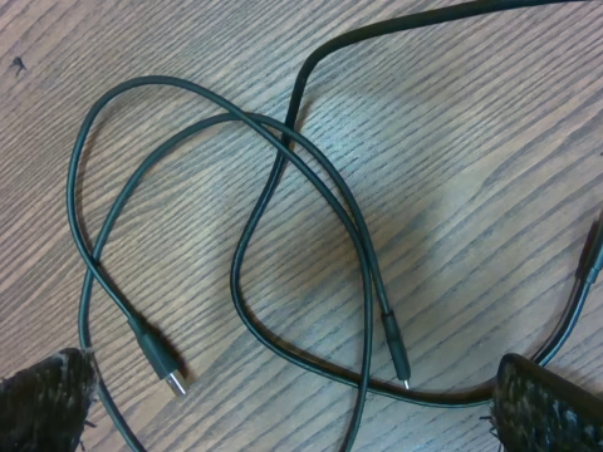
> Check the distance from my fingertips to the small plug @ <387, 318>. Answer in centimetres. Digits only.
11.8
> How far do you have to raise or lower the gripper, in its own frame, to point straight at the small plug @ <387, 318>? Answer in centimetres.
5.6 down
